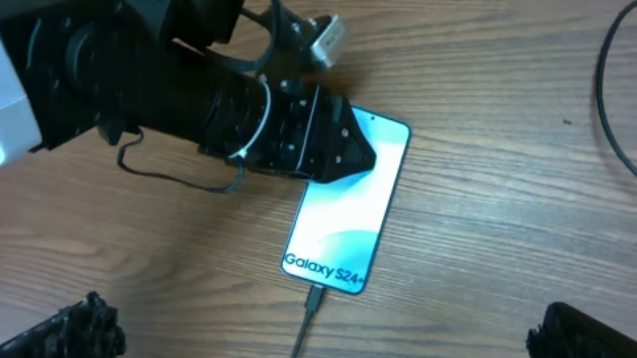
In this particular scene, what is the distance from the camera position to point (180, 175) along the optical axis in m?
0.45

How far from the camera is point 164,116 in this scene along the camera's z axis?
227mm

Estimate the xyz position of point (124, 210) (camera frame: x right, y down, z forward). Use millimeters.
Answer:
(-206, 34, 466)

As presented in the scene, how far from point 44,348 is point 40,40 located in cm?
13.3

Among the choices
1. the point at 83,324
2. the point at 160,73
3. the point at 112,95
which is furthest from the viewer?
the point at 160,73

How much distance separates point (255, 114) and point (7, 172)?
1.368 feet

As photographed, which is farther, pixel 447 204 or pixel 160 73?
pixel 447 204

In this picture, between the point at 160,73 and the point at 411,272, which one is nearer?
the point at 160,73

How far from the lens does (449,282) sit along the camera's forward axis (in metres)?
0.36

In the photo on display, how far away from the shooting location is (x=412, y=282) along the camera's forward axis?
1.211ft

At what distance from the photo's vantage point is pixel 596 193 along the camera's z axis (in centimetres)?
34.0

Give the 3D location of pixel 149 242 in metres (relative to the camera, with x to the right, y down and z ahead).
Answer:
(-0.173, 0.065, 0.450)

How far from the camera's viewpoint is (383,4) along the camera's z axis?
1.389ft

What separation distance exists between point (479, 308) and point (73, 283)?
0.41 metres

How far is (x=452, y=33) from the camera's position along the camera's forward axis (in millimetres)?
397

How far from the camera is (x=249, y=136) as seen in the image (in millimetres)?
281

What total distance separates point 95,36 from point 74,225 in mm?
369

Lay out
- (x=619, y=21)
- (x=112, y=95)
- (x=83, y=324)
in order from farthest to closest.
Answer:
(x=619, y=21)
(x=112, y=95)
(x=83, y=324)

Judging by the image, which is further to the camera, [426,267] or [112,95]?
[426,267]

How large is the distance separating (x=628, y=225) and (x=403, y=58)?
0.24 meters

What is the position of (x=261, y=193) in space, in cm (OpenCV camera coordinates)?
(-5.6, 1.4, 42.4)

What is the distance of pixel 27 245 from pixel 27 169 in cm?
9.0

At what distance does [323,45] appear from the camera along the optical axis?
31.8cm
